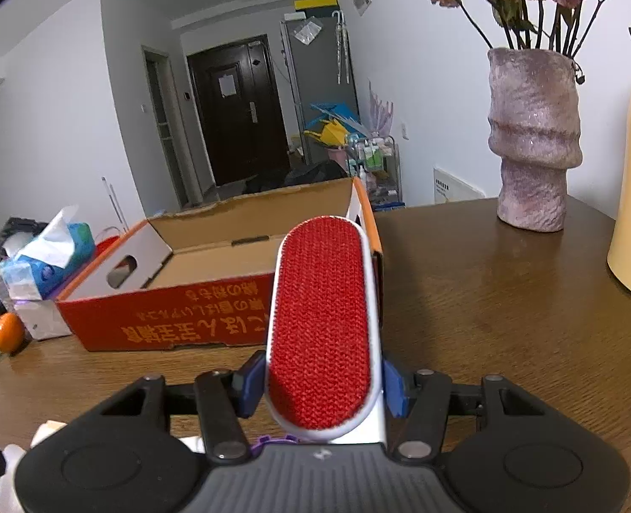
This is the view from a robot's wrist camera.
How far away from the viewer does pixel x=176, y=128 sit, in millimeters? Pixel x=176, y=128 sits about 3421 mm away.
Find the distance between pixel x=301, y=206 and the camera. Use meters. Maybe 0.427 m.
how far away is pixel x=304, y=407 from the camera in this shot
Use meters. 0.112 m from the camera.
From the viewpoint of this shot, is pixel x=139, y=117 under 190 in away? Yes.
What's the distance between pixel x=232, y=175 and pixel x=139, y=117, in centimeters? 210.6 cm
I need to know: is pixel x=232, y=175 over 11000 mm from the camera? No.
